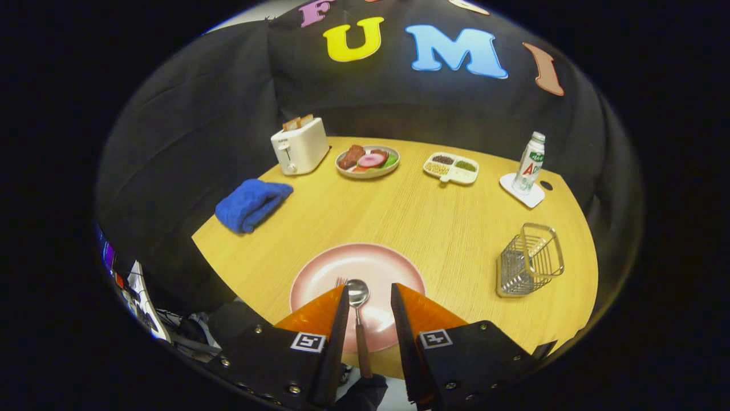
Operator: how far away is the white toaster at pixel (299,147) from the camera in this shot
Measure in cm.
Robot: 46.5
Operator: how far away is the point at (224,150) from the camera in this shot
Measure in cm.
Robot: 67.1
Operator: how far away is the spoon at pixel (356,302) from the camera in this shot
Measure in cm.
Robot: 22.8
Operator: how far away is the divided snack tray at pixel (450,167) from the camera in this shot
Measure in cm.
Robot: 48.6
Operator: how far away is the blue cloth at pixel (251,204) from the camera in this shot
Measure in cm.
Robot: 35.4
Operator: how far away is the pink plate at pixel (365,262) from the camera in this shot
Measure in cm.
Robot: 28.0
